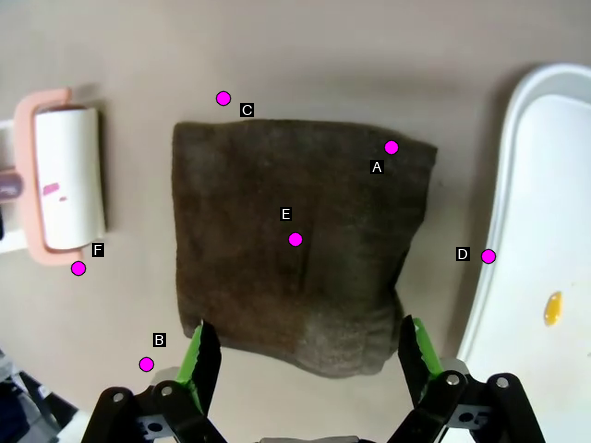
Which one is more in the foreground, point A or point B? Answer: point A
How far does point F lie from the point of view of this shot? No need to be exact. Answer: about 292 mm
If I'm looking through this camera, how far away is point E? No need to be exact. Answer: about 204 mm
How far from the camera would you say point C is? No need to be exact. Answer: about 204 mm
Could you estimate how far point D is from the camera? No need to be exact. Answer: about 161 mm
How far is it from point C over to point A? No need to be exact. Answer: about 111 mm
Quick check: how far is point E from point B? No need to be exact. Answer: about 226 mm
